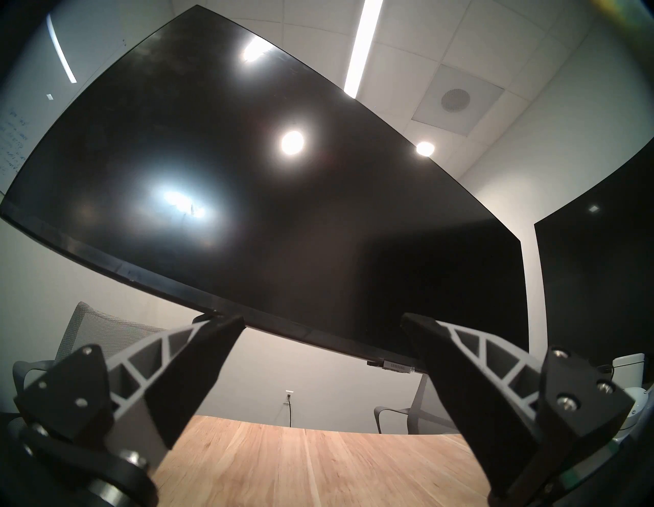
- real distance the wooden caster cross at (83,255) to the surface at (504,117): not found
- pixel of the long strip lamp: (364,46)
